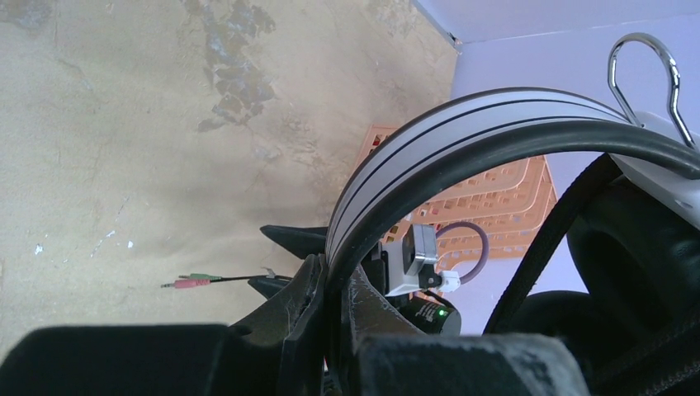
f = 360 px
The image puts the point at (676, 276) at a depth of twelve centimetres.
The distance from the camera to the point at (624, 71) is sixty-six centimetres.
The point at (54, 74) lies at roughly thirty centimetres from the camera.
